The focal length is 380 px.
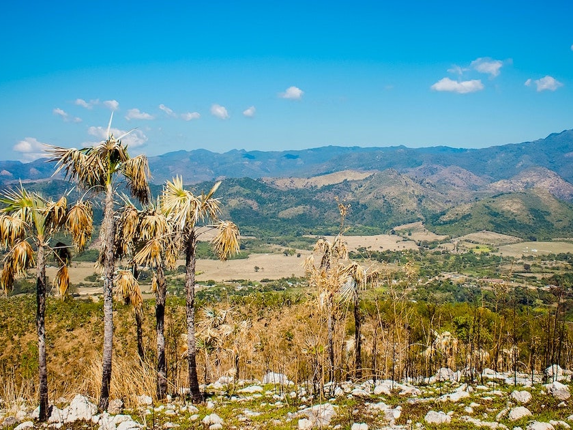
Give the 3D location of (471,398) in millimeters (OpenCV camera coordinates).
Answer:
(4144, 4098, 8365)

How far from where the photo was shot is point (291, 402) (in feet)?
30.7

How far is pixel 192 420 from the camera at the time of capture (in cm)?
849

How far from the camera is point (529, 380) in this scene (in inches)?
405

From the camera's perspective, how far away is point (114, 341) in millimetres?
26496

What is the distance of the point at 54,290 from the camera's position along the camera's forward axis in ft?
38.2

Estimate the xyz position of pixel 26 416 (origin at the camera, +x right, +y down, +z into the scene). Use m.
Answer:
(-6.17, 4.80, 9.31)

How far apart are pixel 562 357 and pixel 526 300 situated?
57.8 m

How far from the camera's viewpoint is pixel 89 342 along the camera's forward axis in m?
26.9

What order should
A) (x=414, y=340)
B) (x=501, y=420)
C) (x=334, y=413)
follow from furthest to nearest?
1. (x=414, y=340)
2. (x=334, y=413)
3. (x=501, y=420)

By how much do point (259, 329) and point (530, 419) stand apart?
16.7m

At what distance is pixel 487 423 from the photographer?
6.61m

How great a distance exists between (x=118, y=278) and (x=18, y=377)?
15.3 metres

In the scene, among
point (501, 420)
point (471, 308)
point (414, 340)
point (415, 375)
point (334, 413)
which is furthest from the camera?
point (471, 308)

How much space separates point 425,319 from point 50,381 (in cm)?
2407

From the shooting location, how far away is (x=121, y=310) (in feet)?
107

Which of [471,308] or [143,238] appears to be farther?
[471,308]

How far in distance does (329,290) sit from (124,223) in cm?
658

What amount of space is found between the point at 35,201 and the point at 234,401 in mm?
7130

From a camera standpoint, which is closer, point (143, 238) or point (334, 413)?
point (334, 413)

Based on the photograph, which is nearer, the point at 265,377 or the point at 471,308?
the point at 265,377

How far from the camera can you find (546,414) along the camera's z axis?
674 cm

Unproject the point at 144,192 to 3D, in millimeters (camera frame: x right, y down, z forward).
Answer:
(-4388, -676, 12008)
